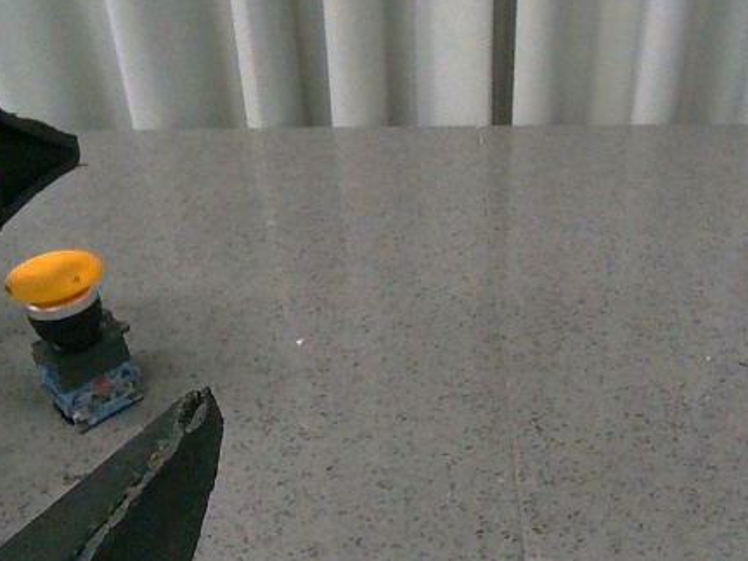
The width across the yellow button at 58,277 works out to 37mm.
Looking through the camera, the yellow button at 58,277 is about 287mm away.
